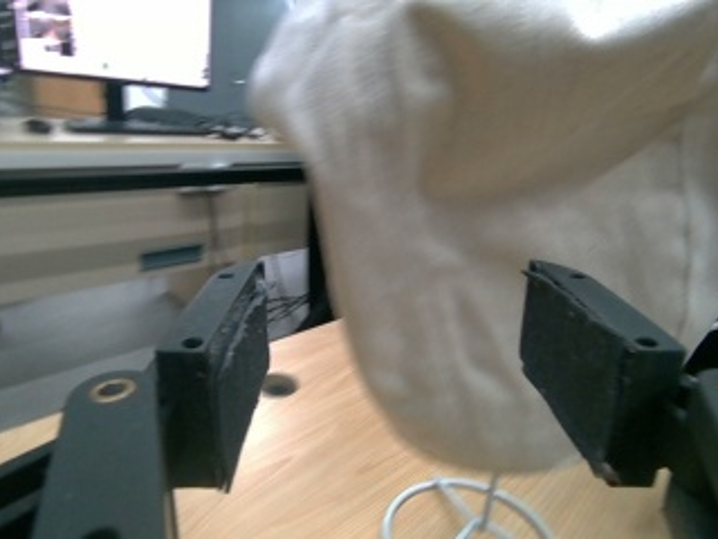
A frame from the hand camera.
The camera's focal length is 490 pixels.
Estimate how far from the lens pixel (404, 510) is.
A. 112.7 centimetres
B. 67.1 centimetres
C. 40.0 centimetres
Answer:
C
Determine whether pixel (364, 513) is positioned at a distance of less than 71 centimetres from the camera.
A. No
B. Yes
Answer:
B
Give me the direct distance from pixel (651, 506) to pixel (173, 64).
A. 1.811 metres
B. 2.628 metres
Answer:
A
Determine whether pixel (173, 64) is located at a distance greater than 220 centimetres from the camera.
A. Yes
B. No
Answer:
B
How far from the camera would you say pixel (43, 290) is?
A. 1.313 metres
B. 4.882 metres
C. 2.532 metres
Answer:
A
